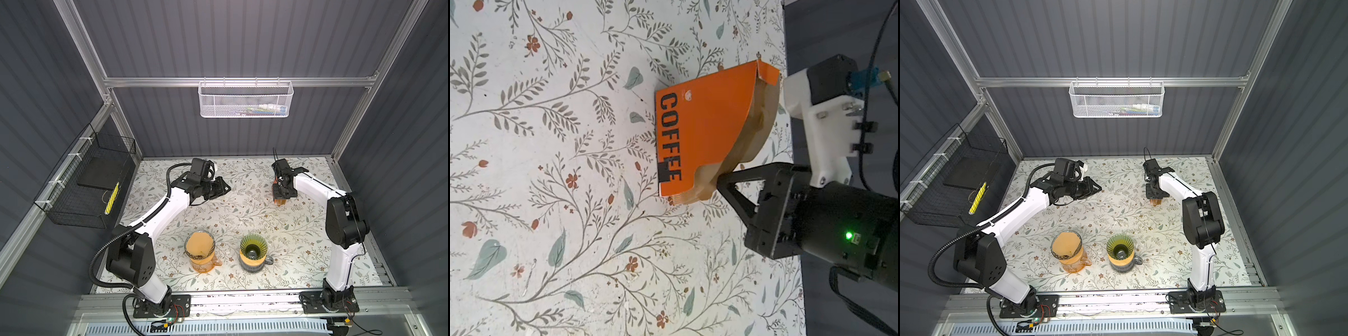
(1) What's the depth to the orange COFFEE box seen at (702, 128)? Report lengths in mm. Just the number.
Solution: 352
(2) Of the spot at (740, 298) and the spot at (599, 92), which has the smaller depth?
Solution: spot at (599, 92)
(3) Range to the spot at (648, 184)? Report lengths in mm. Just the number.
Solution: 376
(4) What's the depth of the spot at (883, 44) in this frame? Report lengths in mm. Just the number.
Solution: 662
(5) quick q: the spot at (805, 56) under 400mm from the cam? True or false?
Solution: false
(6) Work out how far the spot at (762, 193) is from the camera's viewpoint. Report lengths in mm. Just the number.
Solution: 291
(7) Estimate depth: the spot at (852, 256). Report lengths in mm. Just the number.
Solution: 261
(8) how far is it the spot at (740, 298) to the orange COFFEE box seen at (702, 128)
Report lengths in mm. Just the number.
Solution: 263
